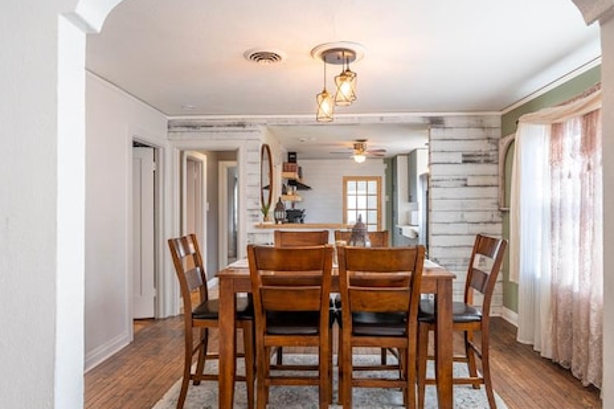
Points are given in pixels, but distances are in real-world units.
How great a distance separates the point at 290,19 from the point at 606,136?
1.83 m

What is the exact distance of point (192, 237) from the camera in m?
2.92

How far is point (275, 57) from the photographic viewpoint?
3.07 meters

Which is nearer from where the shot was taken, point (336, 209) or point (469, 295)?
point (469, 295)

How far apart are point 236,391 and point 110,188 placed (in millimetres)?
2017

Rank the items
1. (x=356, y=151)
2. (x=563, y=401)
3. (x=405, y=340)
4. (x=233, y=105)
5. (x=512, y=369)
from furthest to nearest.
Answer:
1. (x=356, y=151)
2. (x=233, y=105)
3. (x=512, y=369)
4. (x=563, y=401)
5. (x=405, y=340)

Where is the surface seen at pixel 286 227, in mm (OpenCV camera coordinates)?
(-219, 251, 4787)

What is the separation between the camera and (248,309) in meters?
2.50

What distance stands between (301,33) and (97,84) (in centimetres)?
185

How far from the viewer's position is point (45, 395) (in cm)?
112

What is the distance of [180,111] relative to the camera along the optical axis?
480 cm

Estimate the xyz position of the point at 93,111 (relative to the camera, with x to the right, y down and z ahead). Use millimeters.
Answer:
(-1659, -719, 3493)

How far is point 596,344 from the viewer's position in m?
2.74

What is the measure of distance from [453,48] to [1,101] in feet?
8.37

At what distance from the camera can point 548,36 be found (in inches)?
104

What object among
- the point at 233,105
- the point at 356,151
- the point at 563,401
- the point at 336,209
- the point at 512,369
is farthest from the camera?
the point at 336,209

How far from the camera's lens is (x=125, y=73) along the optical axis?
11.4 feet

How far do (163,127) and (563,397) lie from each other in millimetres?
4428

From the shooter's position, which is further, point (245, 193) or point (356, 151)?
point (356, 151)

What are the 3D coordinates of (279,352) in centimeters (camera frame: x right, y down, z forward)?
(-19, 105, 307)

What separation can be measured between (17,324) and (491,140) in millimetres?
4688

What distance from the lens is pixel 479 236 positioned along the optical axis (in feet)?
9.09

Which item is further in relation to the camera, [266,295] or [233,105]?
[233,105]
